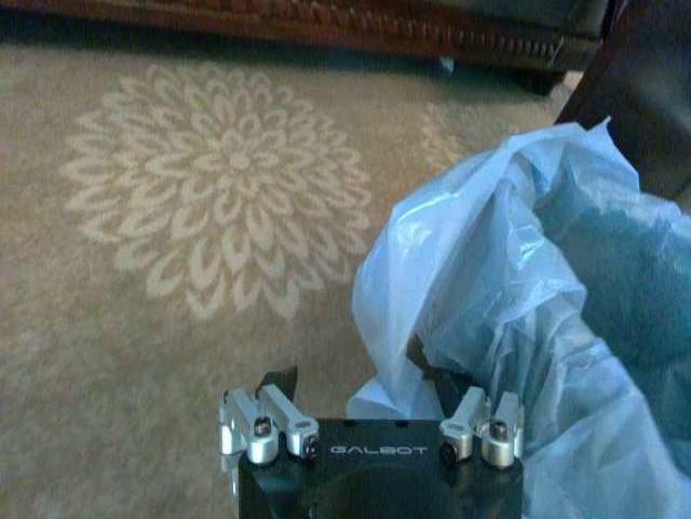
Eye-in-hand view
I want to know how far pixel [351, 163] is from the camera. Report lengths in meters. About 0.647 m
If I'm looking through this camera, how far away is pixel [267, 56], in meters? About 0.736 m
i need the depth for pixel [204, 430]
Report lengths in meters. About 0.344 m
Check if pixel [269, 150] is closer to camera than pixel [2, 397]. Nope
